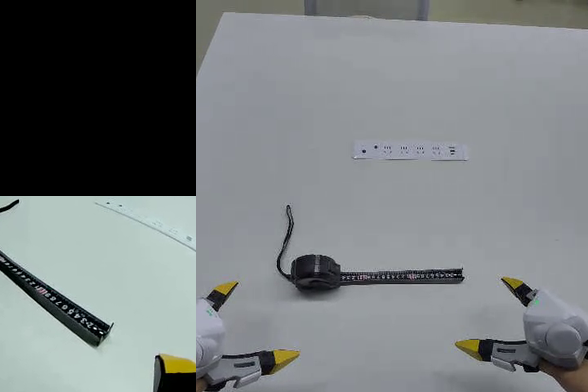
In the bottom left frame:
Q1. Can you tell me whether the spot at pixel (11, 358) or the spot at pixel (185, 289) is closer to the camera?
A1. The spot at pixel (11, 358).

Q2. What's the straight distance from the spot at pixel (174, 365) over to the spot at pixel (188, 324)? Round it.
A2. 8 inches.

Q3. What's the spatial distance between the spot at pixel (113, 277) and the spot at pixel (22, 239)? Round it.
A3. 7 inches.

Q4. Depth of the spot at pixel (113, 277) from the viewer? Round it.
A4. 12 inches.

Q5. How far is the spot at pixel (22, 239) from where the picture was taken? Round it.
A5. 13 inches.

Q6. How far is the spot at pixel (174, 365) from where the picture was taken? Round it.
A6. 4 inches.

